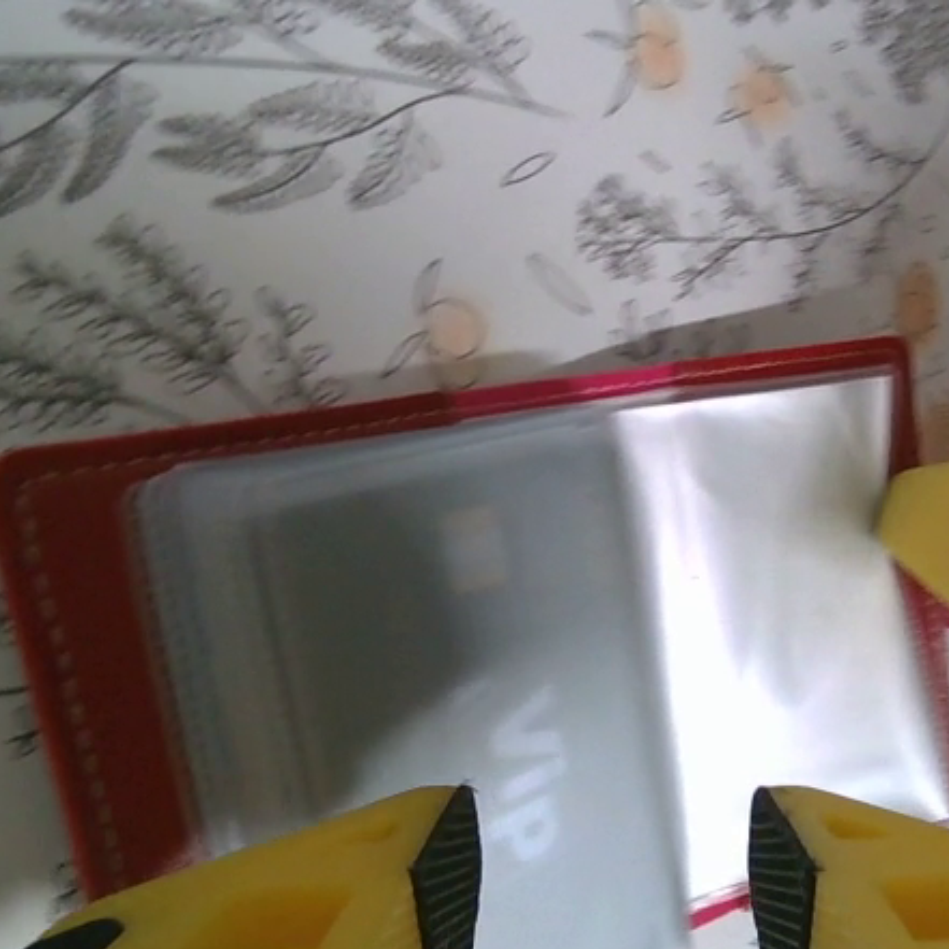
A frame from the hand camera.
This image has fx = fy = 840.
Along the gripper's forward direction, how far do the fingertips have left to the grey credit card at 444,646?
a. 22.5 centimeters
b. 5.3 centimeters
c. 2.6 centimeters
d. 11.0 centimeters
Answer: c
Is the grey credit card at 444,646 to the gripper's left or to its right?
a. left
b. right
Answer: a
